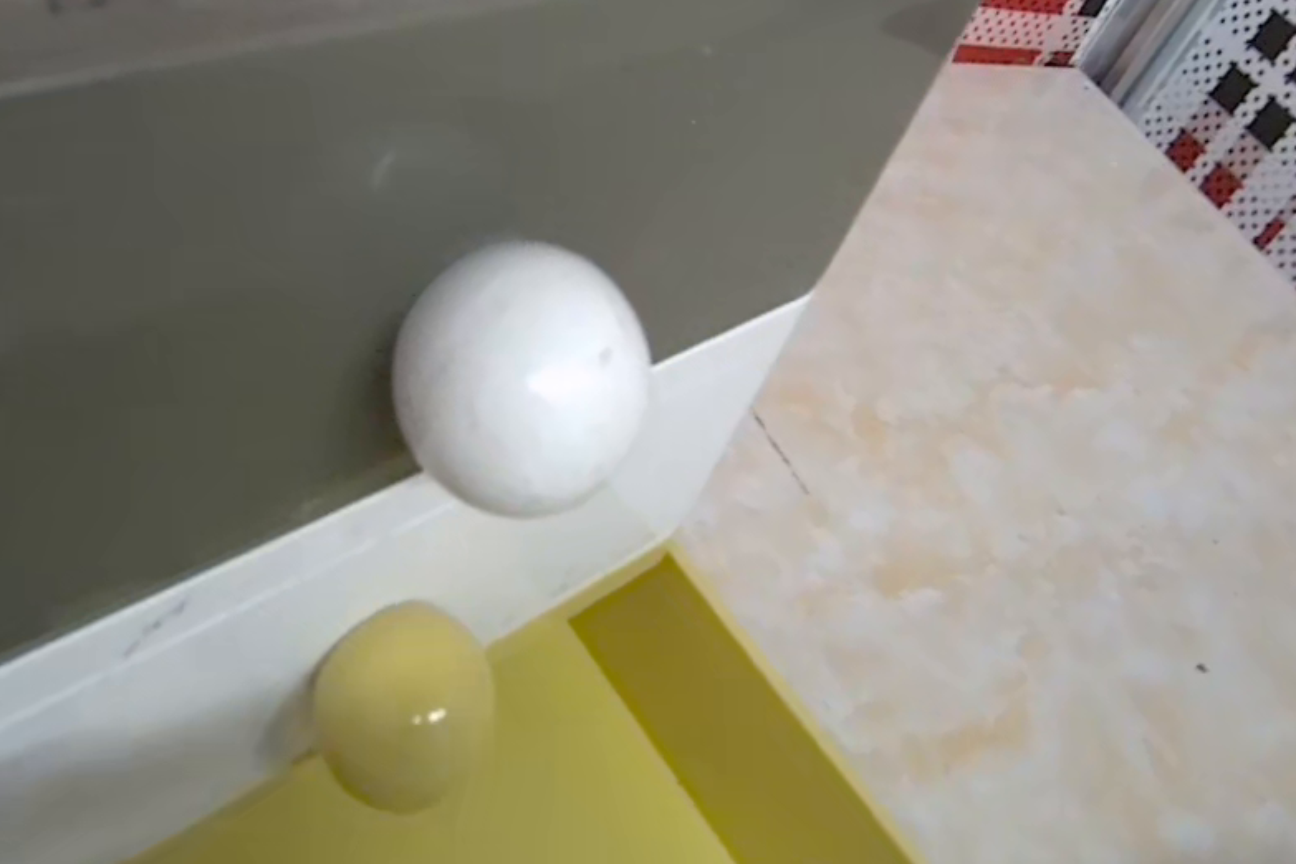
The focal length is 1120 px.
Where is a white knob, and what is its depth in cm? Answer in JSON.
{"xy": [518, 358], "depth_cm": 11.4}
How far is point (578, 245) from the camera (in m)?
0.135
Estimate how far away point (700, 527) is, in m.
0.355
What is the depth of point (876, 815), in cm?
23.6
